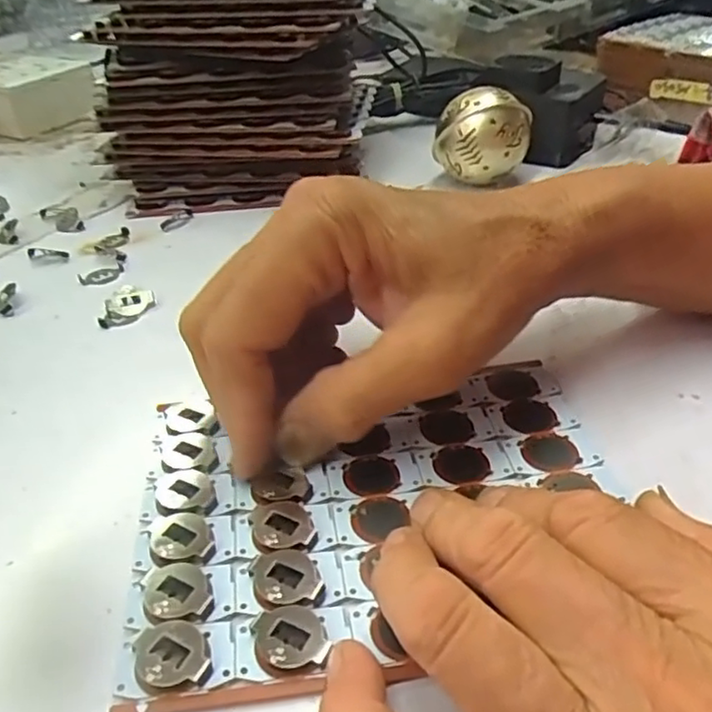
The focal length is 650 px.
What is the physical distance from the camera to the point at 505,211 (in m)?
0.202

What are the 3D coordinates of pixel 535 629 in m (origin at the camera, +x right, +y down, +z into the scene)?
(0.036, 0.054, 0.131)

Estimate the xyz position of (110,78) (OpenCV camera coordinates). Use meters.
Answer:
(-0.140, -0.158, 0.367)

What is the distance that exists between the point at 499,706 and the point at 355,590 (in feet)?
0.209

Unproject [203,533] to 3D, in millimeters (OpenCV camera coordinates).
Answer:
(-45, 53, 193)

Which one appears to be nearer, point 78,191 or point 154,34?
point 154,34

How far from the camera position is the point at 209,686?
6.27 inches

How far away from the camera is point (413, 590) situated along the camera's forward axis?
0.454ft

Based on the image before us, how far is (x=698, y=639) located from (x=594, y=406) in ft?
0.421

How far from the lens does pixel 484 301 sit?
19.0 centimetres

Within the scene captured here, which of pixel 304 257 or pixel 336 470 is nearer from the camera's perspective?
pixel 304 257

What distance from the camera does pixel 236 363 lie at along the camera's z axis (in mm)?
190

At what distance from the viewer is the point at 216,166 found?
0.394 metres

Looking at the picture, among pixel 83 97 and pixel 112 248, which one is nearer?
pixel 112 248

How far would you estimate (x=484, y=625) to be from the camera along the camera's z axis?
128mm

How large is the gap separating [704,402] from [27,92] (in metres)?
0.518

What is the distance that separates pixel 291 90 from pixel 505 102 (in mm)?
124

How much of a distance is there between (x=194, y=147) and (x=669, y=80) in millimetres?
343

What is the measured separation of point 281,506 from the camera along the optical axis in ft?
0.657

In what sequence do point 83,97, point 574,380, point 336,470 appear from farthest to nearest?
1. point 83,97
2. point 574,380
3. point 336,470

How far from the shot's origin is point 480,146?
380 millimetres

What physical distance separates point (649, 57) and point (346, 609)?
47.5 cm

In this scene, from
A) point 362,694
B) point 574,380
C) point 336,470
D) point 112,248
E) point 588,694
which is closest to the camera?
point 588,694
